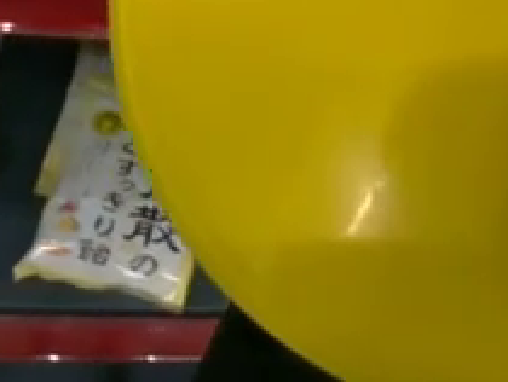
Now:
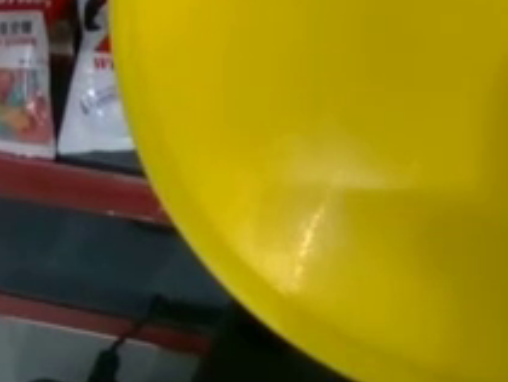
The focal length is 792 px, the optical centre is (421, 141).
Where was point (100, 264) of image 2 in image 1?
out of view
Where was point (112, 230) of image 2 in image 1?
out of view
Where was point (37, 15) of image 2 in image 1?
out of view
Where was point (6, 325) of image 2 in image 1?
out of view
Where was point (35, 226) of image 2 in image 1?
out of view
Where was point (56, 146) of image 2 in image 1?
out of view
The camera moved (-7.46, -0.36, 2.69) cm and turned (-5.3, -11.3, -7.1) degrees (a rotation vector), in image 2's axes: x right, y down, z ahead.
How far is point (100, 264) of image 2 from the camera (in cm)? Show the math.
In image 1: out of view, so can't triangulate
Estimated depth ≈ 104.8 cm
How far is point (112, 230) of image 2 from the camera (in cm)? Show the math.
In image 1: out of view, so can't triangulate
Estimated depth ≈ 106.4 cm
